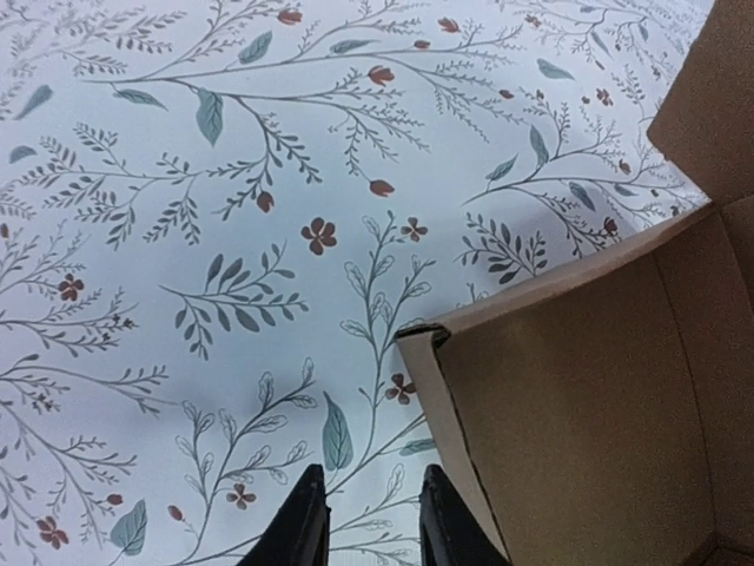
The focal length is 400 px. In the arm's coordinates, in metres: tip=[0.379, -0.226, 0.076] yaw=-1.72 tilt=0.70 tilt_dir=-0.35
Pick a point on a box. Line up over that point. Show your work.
Box: at (587, 392)
Spot straight below the gripper: (345, 439)
Offset right in the image: about 0.126 m
Offset up in the image: about 0.016 m
Image right, in the arm's axes = (cos(yaw), sin(yaw)) = (cos(-1.72), sin(-1.72)) = (-0.149, -0.989)
Image up, in the arm's axes = (-sin(yaw), cos(yaw)) = (0.989, -0.149)
Move = offset right * image right + offset up * image up = 0.126 * (-0.149, -0.989) + 0.016 * (0.989, -0.149) = (-0.003, -0.127) m
Goal = tip + move = (0.379, -0.226) + (-0.003, -0.127) = (0.376, -0.353) m
Distance to move = sqrt((-0.003)^2 + (-0.127)^2) = 0.127 m
Lined up already (within 0.02 m)? 0.127 >= 0.02, so no
